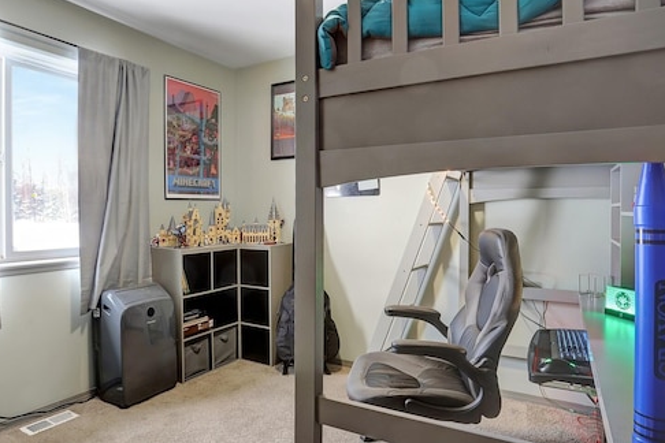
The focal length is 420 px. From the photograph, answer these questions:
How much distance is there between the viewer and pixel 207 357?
9.83 feet

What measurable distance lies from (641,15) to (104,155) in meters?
2.61

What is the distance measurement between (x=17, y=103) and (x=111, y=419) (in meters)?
1.82

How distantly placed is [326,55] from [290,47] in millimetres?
2441

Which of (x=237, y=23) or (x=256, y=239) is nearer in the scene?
(x=237, y=23)

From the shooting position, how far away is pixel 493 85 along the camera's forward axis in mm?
774

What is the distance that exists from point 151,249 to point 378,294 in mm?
1649

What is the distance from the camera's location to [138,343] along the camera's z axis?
244 centimetres

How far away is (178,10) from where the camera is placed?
2.48m

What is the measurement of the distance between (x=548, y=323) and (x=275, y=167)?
2.19 metres

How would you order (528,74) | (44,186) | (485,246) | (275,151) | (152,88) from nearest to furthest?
(528,74), (485,246), (44,186), (152,88), (275,151)

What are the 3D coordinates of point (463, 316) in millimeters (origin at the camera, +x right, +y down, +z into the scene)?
(603, 444, 2065)

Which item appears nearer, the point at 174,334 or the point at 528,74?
the point at 528,74

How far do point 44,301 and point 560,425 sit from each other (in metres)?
2.87

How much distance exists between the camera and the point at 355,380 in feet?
5.39

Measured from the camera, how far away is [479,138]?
781mm

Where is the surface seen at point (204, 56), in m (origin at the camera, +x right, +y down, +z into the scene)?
(-1.04, -1.33, 3.28)

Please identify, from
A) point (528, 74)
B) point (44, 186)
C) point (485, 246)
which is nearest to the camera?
point (528, 74)

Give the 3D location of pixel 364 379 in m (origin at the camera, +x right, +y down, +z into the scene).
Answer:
(0.12, 0.61, 1.66)

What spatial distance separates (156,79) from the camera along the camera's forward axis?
291 cm

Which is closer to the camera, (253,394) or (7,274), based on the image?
(7,274)

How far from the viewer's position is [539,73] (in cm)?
74

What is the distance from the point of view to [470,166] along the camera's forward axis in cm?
79
